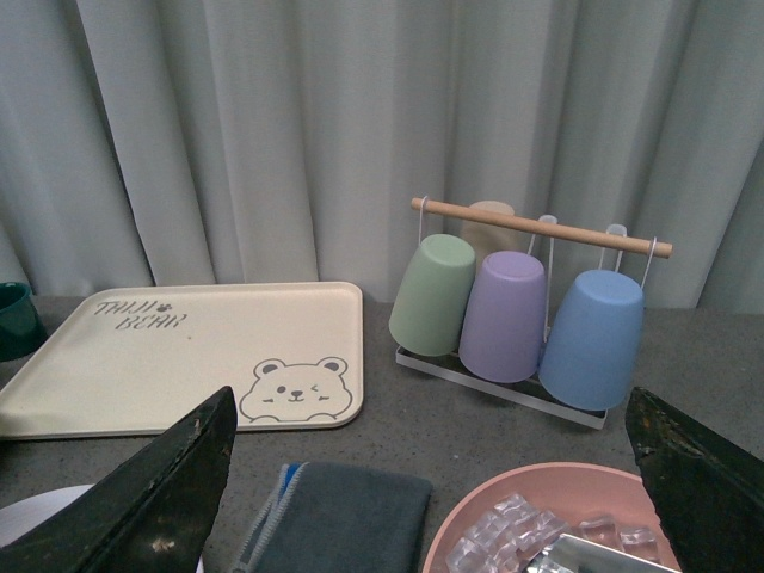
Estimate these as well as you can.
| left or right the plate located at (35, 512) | Left |
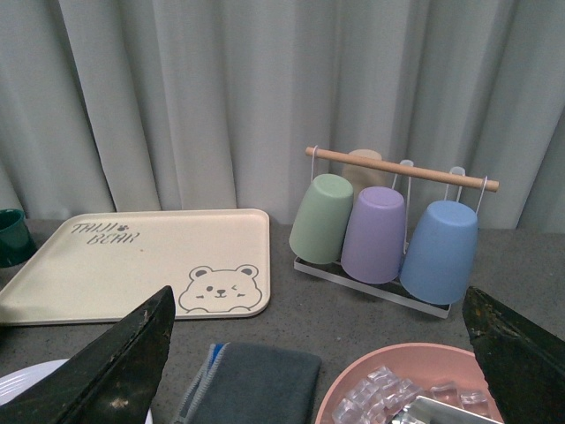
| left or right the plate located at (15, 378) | Left |
